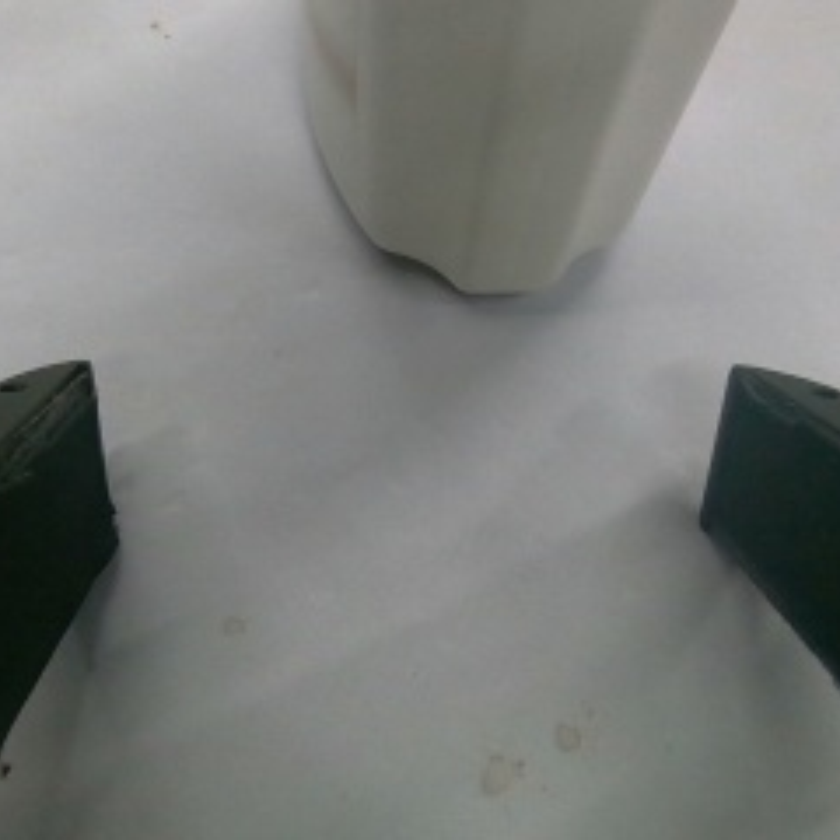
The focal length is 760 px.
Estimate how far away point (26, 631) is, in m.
0.07
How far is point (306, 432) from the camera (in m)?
0.11
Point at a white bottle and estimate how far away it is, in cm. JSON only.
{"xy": [498, 106], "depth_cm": 8.8}
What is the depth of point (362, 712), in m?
0.09
